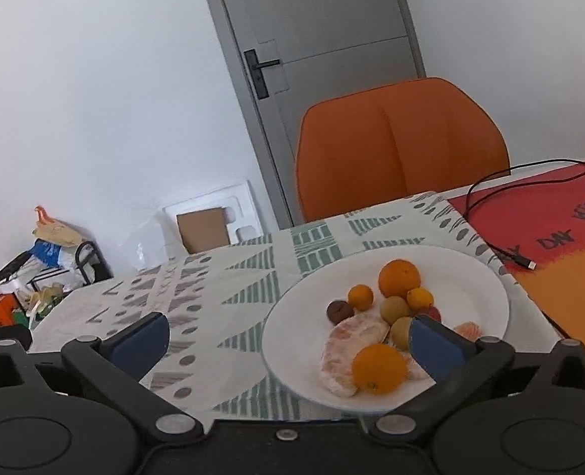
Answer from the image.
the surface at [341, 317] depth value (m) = 0.3
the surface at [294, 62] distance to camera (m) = 1.5
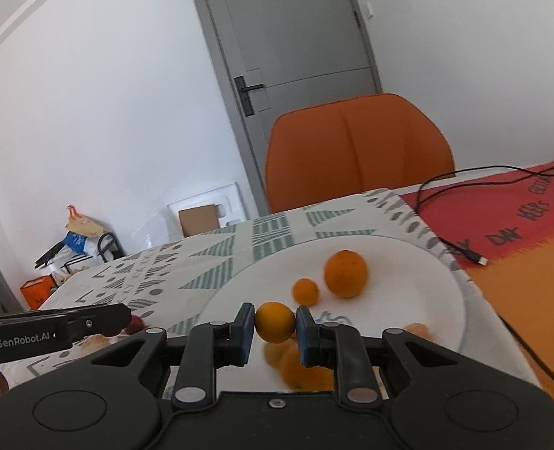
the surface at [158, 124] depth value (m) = 1.5
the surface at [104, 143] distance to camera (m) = 1.6
